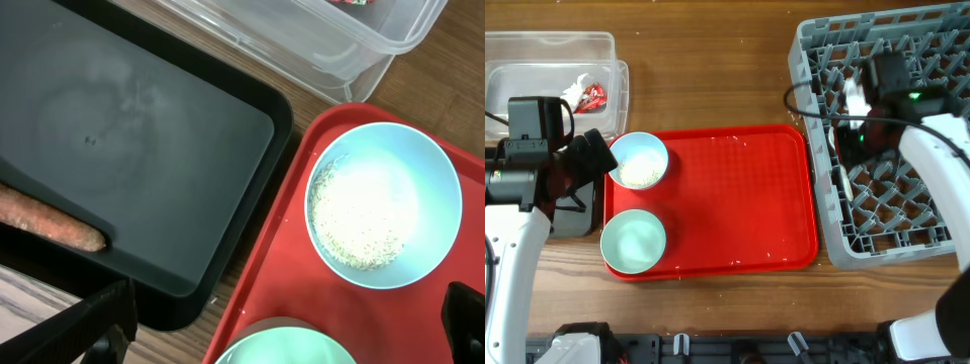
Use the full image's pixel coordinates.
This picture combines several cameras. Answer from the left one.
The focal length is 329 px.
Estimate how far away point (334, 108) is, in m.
0.260
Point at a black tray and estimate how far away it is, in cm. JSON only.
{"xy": [140, 133], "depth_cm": 25.5}
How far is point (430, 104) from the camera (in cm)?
29.1
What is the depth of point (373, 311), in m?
0.282
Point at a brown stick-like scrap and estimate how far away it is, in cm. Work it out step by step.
Pixel: (28, 214)
Edge pixels: (26, 229), (39, 201)
Apparent span = sqrt((39 - 26)^2 + (229 - 201)^2) = 31 px
Actual span ≈ 2.1 cm
Distance from the camera = focal length * actual span / apparent span = 329 * 2.1 / 31 = 22.3 cm
